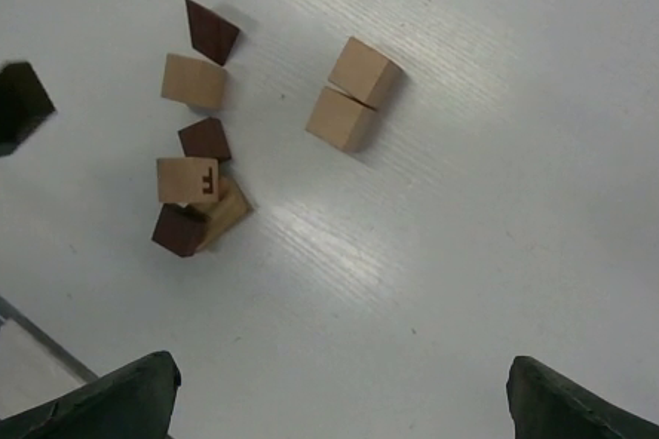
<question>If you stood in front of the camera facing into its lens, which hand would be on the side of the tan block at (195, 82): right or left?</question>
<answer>right</answer>
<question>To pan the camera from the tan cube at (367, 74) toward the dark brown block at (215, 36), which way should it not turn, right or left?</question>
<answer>right</answer>
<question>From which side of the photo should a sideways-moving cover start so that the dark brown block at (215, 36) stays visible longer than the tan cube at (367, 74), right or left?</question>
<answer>right</answer>
